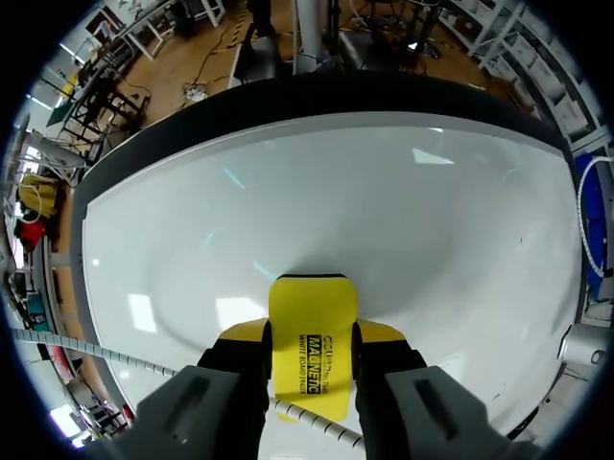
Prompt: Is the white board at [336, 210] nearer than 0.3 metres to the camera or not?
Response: Yep

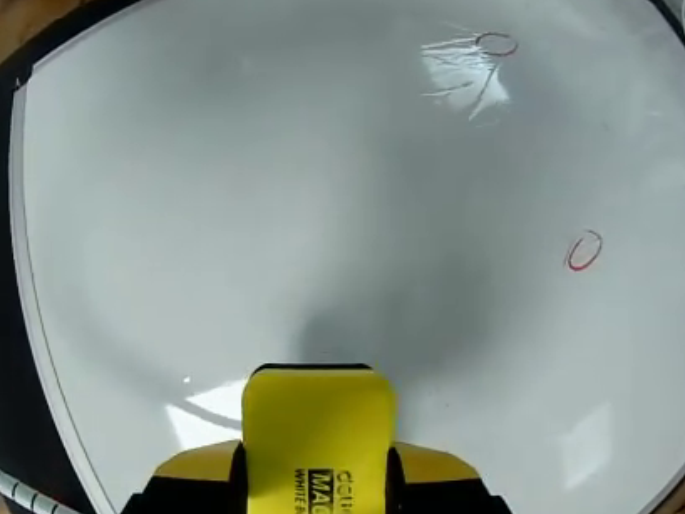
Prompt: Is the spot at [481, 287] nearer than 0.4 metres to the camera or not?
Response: Yep

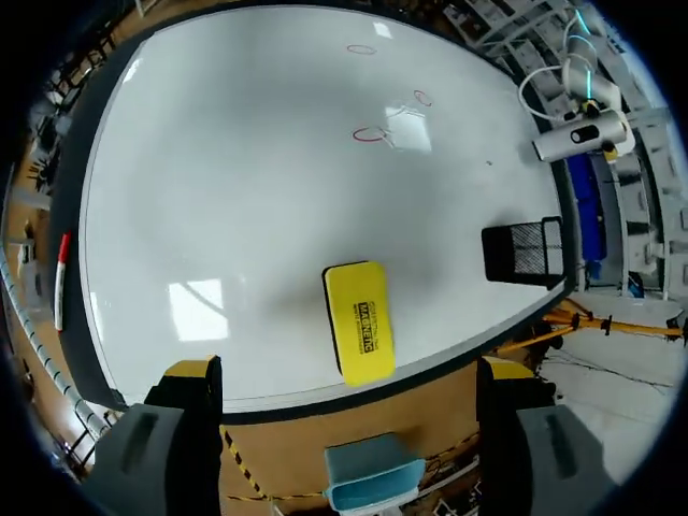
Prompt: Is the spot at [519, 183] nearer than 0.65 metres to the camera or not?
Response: Yep

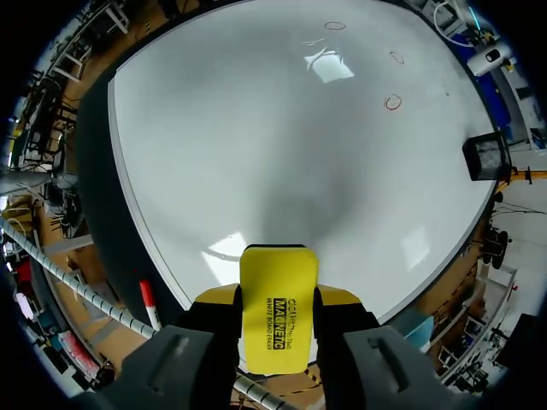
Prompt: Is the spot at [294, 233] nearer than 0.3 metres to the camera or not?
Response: Yep

